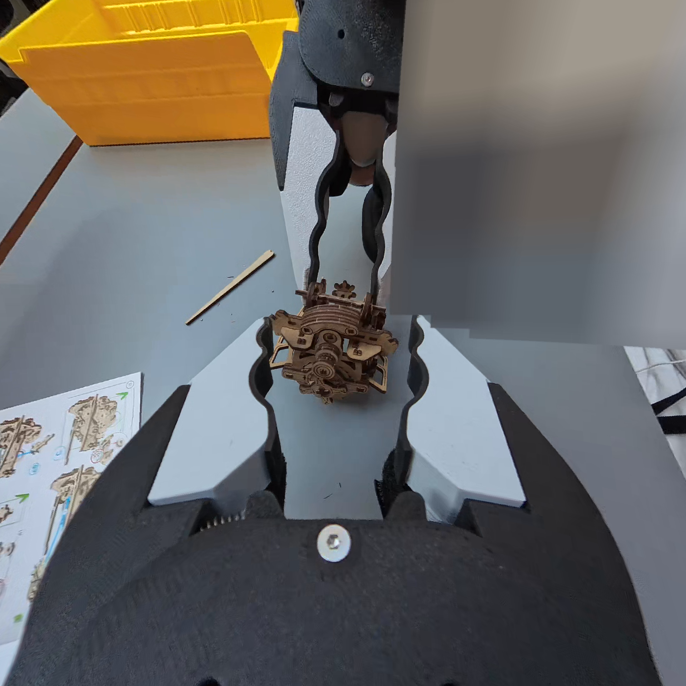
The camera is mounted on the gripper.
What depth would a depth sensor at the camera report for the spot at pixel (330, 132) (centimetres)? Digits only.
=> 14.9
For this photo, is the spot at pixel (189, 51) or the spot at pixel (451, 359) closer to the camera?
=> spot at pixel (451, 359)
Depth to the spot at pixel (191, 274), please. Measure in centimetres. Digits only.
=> 28.1
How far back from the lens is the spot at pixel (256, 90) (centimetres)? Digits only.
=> 32.1
